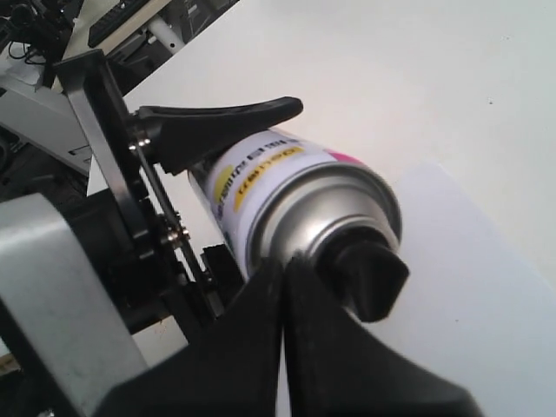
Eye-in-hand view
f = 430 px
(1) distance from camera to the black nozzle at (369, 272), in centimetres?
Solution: 12.0 cm
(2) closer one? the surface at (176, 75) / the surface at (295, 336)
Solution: The surface at (295, 336)
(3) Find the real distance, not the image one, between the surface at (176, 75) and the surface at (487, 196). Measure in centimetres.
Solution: 57.7 cm
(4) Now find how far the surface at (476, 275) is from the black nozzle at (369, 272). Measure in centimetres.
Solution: 17.7 cm
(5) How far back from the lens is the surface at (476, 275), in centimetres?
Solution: 26.5 cm
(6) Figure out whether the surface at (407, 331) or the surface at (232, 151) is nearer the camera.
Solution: The surface at (232, 151)
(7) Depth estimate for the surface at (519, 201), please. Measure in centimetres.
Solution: 27.8 cm
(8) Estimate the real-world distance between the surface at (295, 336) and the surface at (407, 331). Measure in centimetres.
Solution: 21.0 cm
